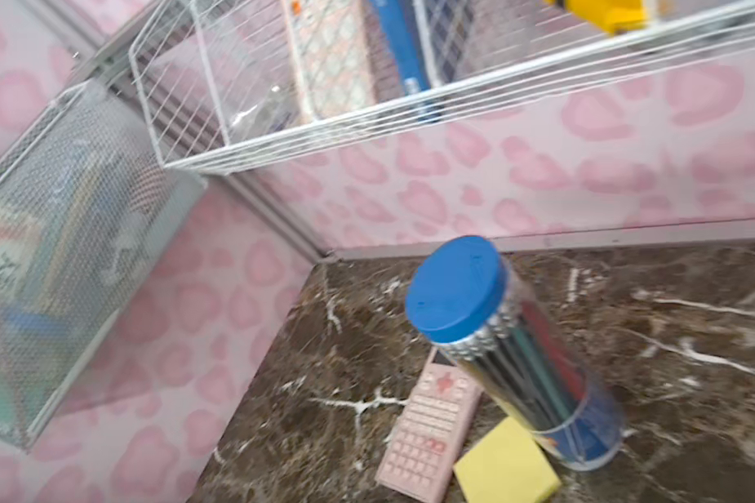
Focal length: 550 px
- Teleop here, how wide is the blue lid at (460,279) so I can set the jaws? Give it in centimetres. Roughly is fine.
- Somewhere near 6 cm.
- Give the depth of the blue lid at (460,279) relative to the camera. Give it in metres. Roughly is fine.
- That's 0.33 m.
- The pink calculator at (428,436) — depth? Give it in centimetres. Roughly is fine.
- I'd estimate 53 cm.
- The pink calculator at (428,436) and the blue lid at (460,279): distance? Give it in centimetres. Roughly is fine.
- Around 25 cm.
